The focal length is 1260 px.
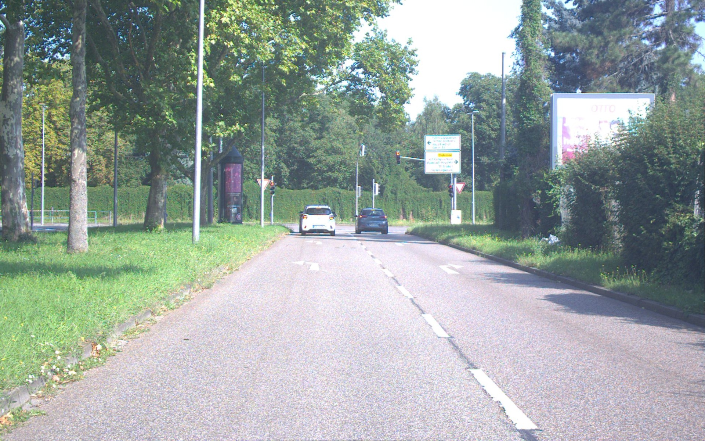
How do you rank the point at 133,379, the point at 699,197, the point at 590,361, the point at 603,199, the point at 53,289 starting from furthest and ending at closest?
the point at 603,199
the point at 699,197
the point at 53,289
the point at 590,361
the point at 133,379

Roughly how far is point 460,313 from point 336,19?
1223 inches

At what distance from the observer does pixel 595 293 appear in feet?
71.5

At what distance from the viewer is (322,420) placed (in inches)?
349

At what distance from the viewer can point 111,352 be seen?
1205 cm

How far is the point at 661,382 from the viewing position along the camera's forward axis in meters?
11.1

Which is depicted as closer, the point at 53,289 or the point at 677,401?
the point at 677,401

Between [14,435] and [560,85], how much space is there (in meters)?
41.1

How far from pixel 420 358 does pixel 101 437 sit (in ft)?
15.6

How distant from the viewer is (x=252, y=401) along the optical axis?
9669 mm

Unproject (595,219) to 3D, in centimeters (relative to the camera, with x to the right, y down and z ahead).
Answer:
(620, 10, 3187)

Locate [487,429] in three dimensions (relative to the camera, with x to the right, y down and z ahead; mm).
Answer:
(942, 1447, 8617)

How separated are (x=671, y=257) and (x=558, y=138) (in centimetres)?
2614

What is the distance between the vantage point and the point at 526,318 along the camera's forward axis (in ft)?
55.9

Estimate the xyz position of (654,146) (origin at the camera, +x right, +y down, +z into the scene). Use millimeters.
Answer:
(5579, -1263, 23105)

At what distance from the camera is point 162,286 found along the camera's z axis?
17455 millimetres

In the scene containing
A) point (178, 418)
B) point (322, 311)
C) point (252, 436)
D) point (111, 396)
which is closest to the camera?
point (252, 436)

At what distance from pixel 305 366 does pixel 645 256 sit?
1429 cm

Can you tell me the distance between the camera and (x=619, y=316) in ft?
58.0

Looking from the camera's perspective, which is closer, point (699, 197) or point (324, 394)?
point (324, 394)

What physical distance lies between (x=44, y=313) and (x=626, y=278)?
13.9 metres

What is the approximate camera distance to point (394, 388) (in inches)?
413
